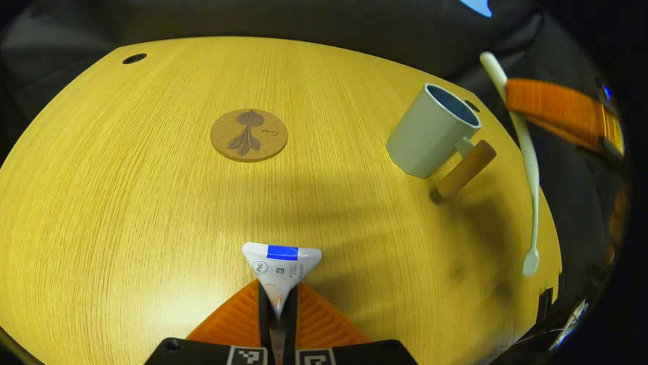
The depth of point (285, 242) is 0.168m.
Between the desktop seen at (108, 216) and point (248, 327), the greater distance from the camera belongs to the desktop seen at (108, 216).
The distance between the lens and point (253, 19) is 0.373m.
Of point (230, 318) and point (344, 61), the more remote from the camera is point (344, 61).
